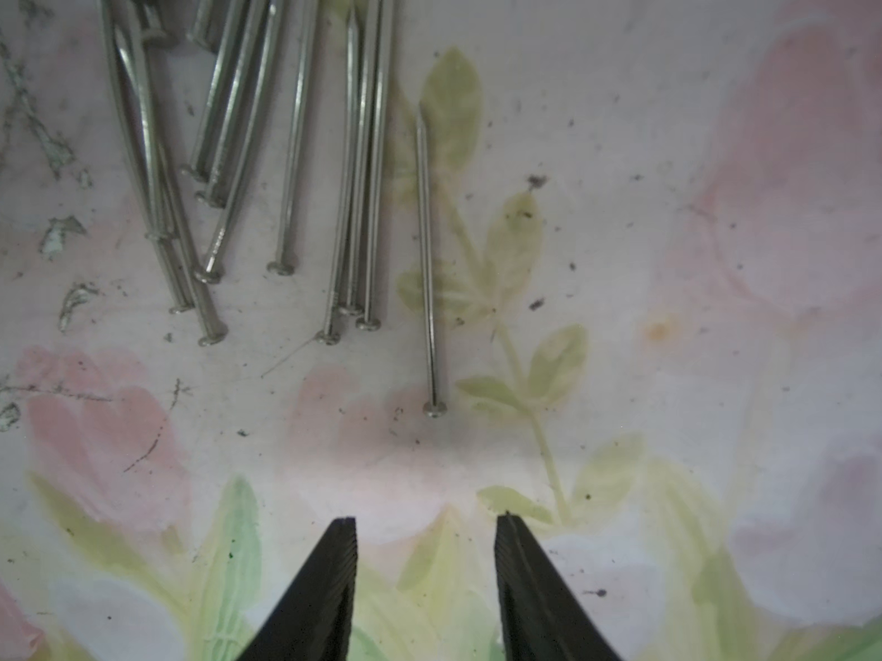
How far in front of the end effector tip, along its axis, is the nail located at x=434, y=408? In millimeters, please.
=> About 28 millimeters
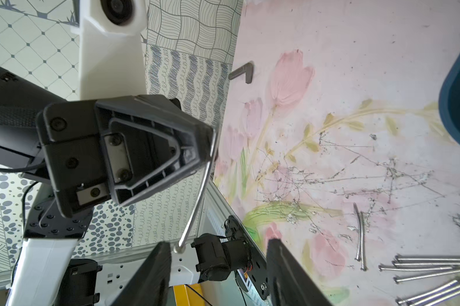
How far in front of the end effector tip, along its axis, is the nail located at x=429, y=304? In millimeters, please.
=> About 57 millimeters
